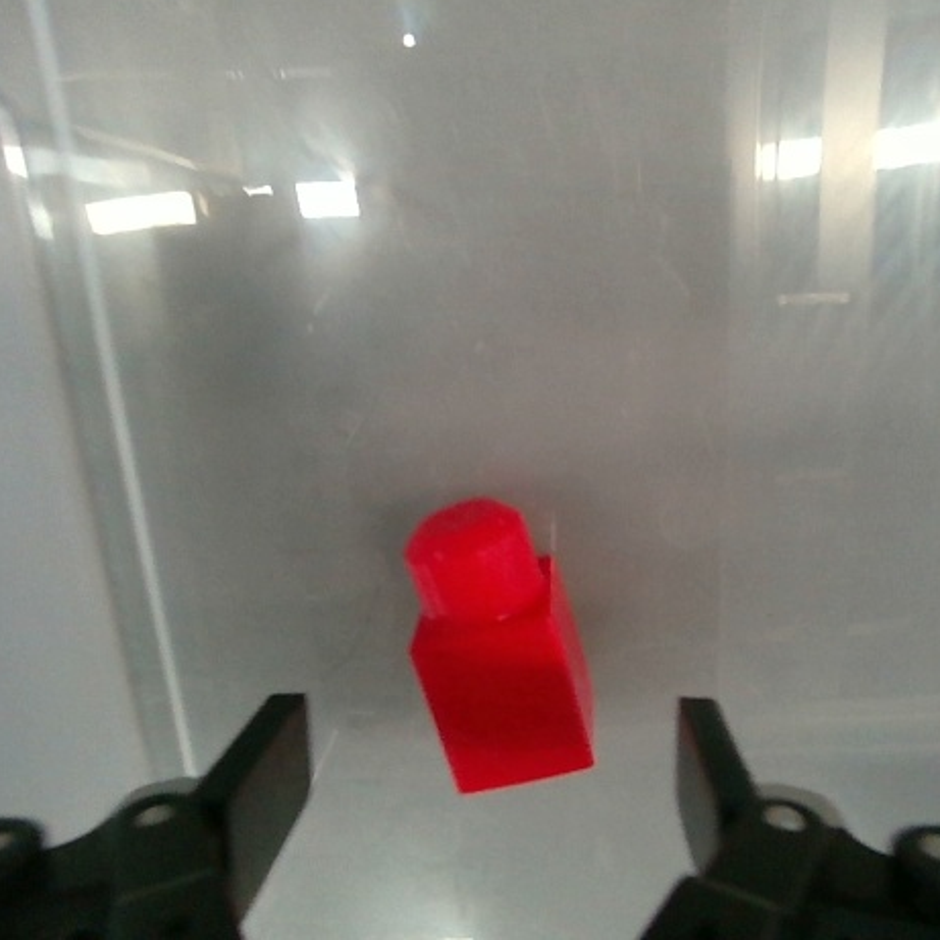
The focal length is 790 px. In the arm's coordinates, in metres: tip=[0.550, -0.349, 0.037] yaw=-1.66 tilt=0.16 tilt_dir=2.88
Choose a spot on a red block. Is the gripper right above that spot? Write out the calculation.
Red block: at (494, 665)
Going straight down, the gripper lands at: (491, 758)
Error right in the picture: about 0.002 m
Error up in the picture: about 0.023 m
Picture right, in the arm's axes = (cos(yaw), sin(yaw)) = (cos(-1.66), sin(-1.66)) = (-0.089, -0.996)
Picture up, in the arm's axes = (-sin(yaw), cos(yaw)) = (0.996, -0.089)
Move = error right * picture right + error up * picture up = 0.002 * (-0.089, -0.996) + 0.023 * (0.996, -0.089) = (0.023, -0.004) m
Goal = tip + move = (0.550, -0.349) + (0.023, -0.004) = (0.573, -0.353) m
Distance to move = sqrt(0.023^2 + (-0.004)^2) = 0.023 m
Lined up (within 0.02 m)? 0.023 >= 0.02, so no
